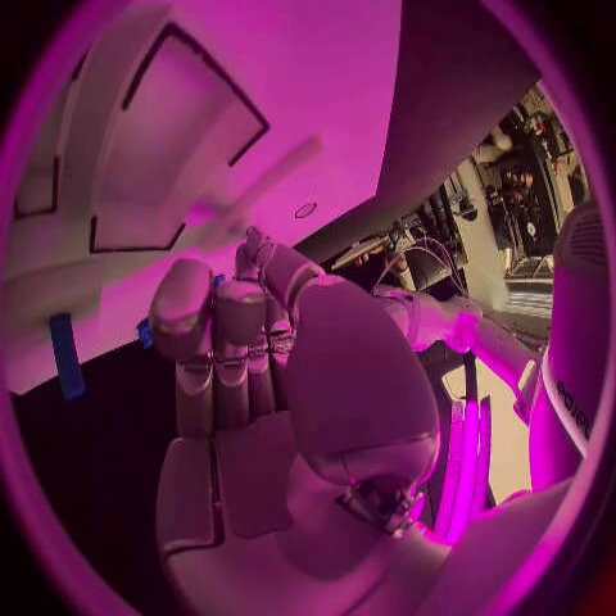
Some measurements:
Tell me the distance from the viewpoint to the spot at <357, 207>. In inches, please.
Roughly 9.1 inches from the viewpoint.
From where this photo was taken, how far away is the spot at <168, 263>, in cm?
That's 10.6 centimetres.
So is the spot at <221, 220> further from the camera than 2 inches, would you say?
Yep
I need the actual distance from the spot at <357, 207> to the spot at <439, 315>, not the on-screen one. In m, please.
Close to 0.309 metres.
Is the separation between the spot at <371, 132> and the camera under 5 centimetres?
Nope
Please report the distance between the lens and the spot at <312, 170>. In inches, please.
Looks like 4.2 inches.
